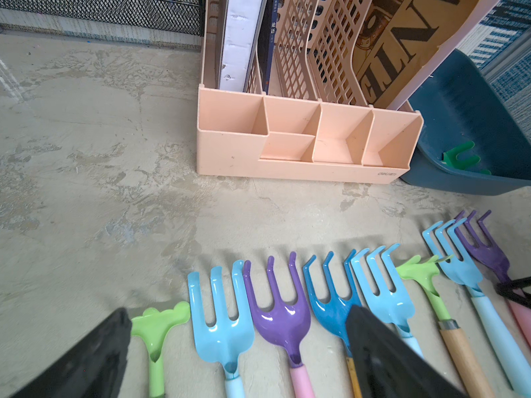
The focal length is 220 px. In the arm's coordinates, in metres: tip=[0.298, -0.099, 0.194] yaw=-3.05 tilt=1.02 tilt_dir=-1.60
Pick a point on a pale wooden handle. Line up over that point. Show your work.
Pale wooden handle: at (468, 366)
Going straight down, the gripper lands at: (212, 328)
Error right in the picture ≈ 0.296 m
Error up in the picture ≈ -0.035 m
Picture right, in the arm's axes = (cos(yaw), sin(yaw)) = (cos(-3.05), sin(-3.05)) = (-0.996, -0.091)
Picture up, in the arm's axes = (-sin(yaw), cos(yaw)) = (0.091, -0.996)
Move = error right × picture right + error up × picture up = 0.296 × (-0.996, -0.091) + (-0.035) × (0.091, -0.996) = (-0.298, 0.008) m
Goal = tip + move = (0.298, -0.099) + (-0.298, 0.008) = (0.000, -0.091) m
Distance to move = √((-0.298)² + 0.008²) = 0.298 m
Lined up to begin with (within 0.02 m)? 0.298 ≥ 0.02, so no
